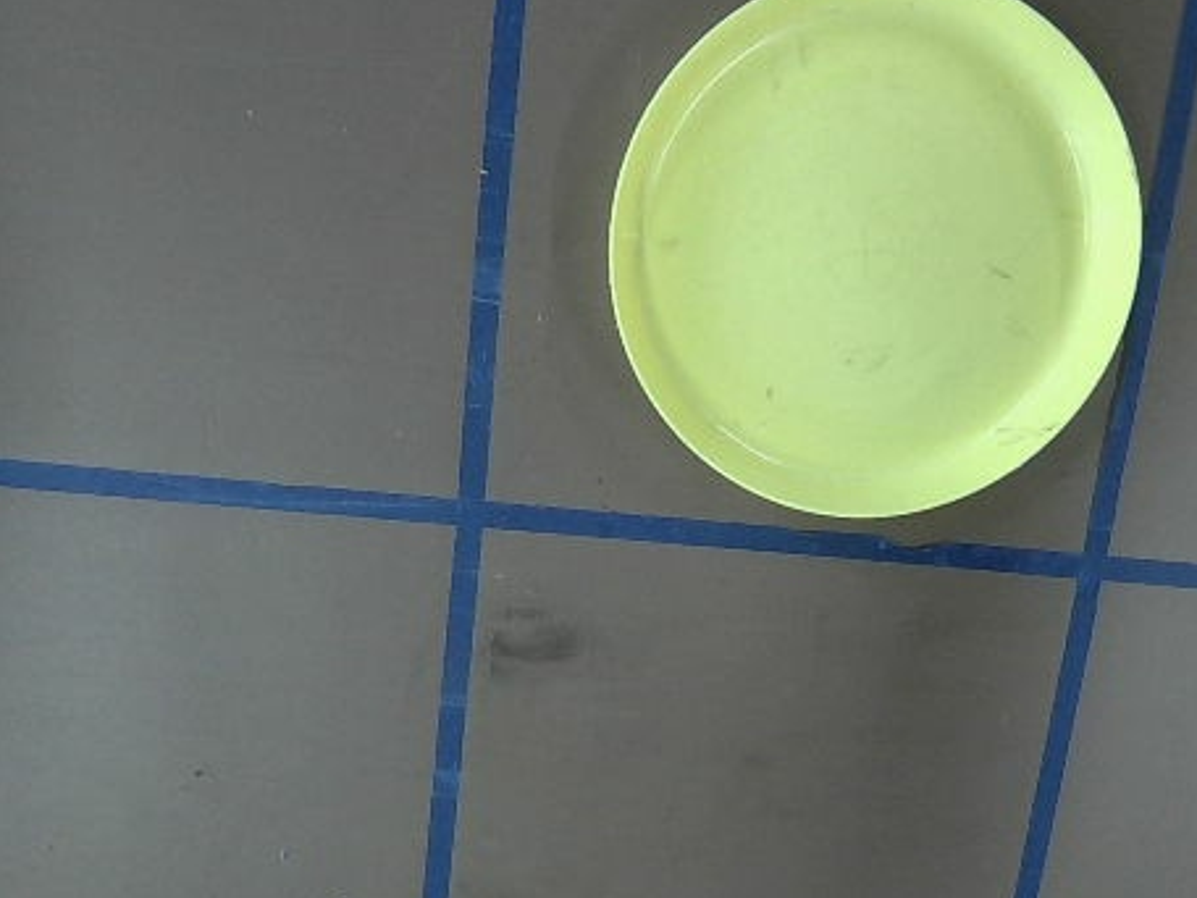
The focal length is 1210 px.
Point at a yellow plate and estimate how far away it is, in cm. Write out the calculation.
Position in the image: (872, 235)
Edge pixels: (679, 435), (1069, 45)
Span in the image = sqrt((1069 - 679)^2 + (435 - 45)^2) = 552 px
True span ≈ 18.4 cm
Depth = focal length * true span / span in the image = 1210 * 18.4 / 552 = 40.3 cm
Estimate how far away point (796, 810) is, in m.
0.479
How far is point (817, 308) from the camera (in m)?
0.431
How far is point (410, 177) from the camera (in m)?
0.415
